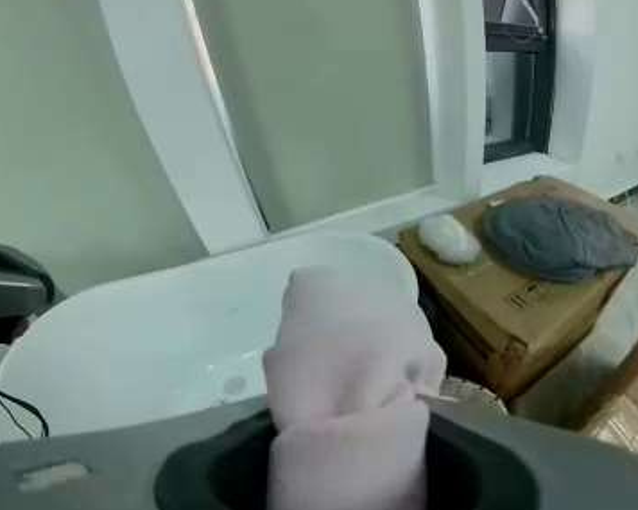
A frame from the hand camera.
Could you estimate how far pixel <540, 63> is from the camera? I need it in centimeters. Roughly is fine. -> Somewhere near 112 centimeters.
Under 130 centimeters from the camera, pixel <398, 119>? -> yes
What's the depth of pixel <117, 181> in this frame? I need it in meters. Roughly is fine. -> 0.93 meters from the camera.
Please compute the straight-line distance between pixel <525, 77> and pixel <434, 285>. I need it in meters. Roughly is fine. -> Roughly 1.60 meters.
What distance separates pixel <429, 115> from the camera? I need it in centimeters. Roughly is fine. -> Roughly 108 centimeters from the viewpoint.
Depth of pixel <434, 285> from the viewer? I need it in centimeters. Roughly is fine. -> Roughly 67 centimeters.
